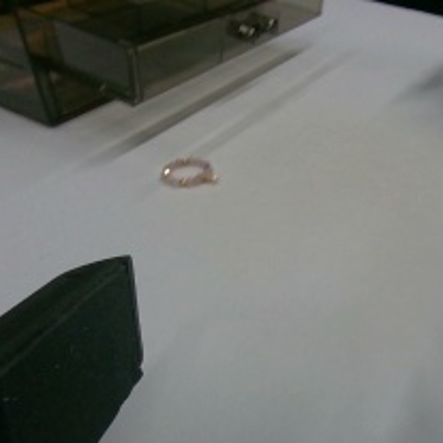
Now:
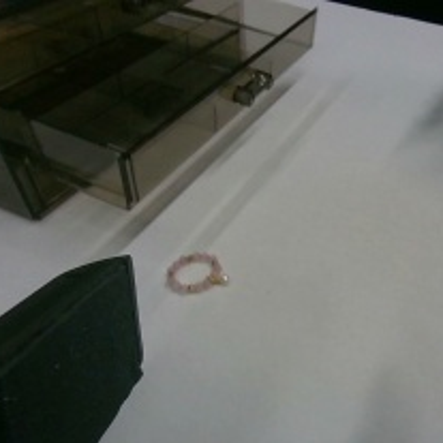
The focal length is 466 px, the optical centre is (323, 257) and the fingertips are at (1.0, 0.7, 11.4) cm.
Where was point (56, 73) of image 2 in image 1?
out of view
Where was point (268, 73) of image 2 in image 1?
[275, 20]
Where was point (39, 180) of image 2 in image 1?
[60, 92]
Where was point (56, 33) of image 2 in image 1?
out of view
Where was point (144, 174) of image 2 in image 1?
[149, 75]
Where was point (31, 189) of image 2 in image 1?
[51, 98]
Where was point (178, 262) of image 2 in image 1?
[173, 164]
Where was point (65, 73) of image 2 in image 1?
out of view
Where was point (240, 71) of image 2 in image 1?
[249, 10]
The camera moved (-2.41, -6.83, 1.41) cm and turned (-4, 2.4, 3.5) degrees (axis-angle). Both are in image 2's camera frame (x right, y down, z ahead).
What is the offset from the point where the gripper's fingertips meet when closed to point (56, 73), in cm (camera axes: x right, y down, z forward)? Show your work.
In image 1: out of view, so can't triangulate
Estimated depth ≈ 23.7 cm
Right of the camera = (x - centre x) × depth / focal length = (56 - 323) × 23.7 / 466 = -13.6 cm
Down from the camera = (y - centre y) × depth / focal length = (73 - 257) × 23.7 / 466 = -9.4 cm
Offset = (right, down, depth) - fingertips = (-13.6, -9.4, 23.7) - (1.0, 0.7, 11.4) = (-14.6, -10.1, 12.3) cm
Between the fingers? no
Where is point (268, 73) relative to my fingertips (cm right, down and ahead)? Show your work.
In image 1: (275, 20)
Lens distortion: small
With the camera's turn undone = (275, 20) rotated by (4, -2.4, -3.5) degrees = (237, -20)
Disparity in y = -20 - 73 = -93 px
Pixels from centre = -20 - 257 = -277 px
Depth = (focal length × move down - pixels from centre × move ahead) / disparity = (466 × (-6.83) - (-277) × 1.41) / (-93) = (-3182.78 - (-390.57)) / (-93) = -2792.21 / (-93) = 30.0 cm
Right of the camera = (x - centre x) × depth / focal length = (268 - 323) × 30.0 / 466 = -3.5 cm
Down from the camera = (y - centre y) × depth / focal length = (73 - 257) × 30.0 / 466 = -11.8 cm
Offset = (right, down, depth) - fingertips = (-3.5, -11.8, 30.0) - (1.0, 0.7, 11.4) = (-4.5, -12.5, 18.6) cm
Between the fingers? no
